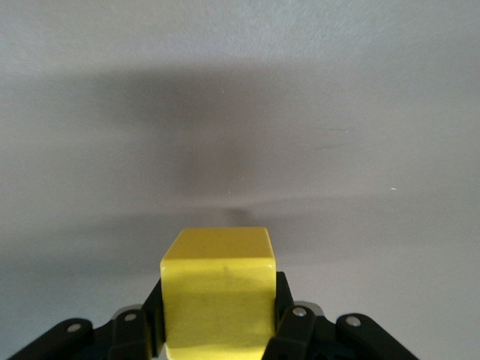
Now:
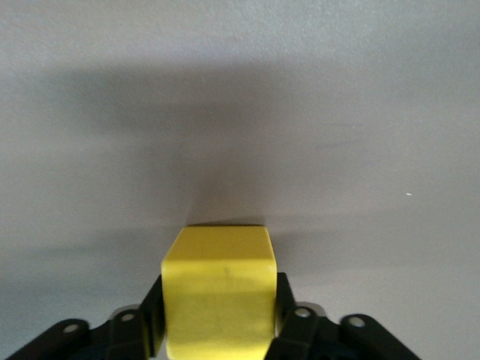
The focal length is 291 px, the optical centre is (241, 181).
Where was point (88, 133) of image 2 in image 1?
[100, 127]
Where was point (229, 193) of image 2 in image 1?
[230, 186]
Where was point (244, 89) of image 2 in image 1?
[245, 89]
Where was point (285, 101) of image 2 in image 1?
[283, 101]
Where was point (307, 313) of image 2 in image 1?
on the gripper
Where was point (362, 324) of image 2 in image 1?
on the gripper
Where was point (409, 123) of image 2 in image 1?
[400, 125]
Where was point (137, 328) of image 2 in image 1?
on the gripper
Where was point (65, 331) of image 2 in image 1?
on the gripper
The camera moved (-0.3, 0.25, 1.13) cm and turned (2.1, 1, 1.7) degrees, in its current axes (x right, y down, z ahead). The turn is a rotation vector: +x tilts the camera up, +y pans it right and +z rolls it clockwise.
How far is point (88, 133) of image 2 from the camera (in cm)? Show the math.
Same point in image 1: (100, 127)
Lens distortion: small
Without the rotation = (100, 127) rotated by (-2.1, -1, -1.7) degrees = (93, 142)
Disparity in y = 142 - 133 = 9 px, too small to triangulate
Estimated depth ≈ 14.6 cm
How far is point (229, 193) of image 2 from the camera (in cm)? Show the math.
Same point in image 1: (230, 186)
Lens distortion: small
Without the rotation = (230, 186) rotated by (-2.1, -1, -1.7) degrees = (225, 197)
Disparity in x = 225 - 229 = -4 px, too small to triangulate
Estimated depth ≈ 15.9 cm
